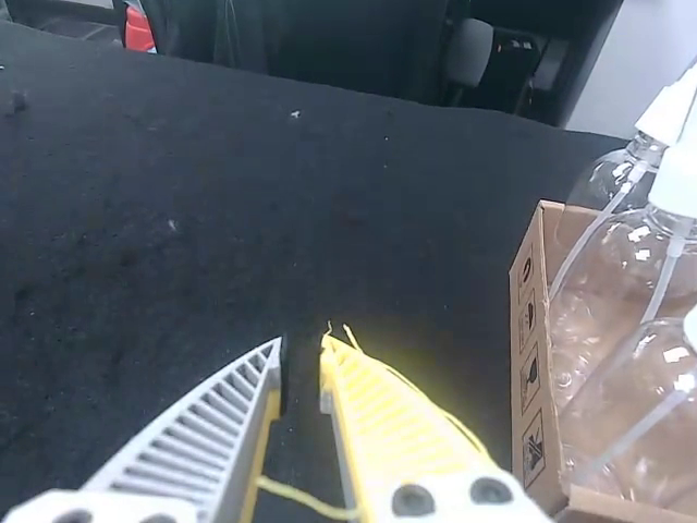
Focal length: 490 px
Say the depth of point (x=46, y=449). Approx. 7.7 inches.
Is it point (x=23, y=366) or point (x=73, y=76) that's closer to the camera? Point (x=23, y=366).
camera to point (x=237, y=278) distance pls Approx. 10.5 inches.
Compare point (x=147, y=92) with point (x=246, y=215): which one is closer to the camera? Point (x=246, y=215).
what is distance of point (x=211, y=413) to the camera Approx. 3.4 inches.
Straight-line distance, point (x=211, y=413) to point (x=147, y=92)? Approx. 14.6 inches.
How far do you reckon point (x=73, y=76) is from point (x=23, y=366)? Approx. 10.9 inches.
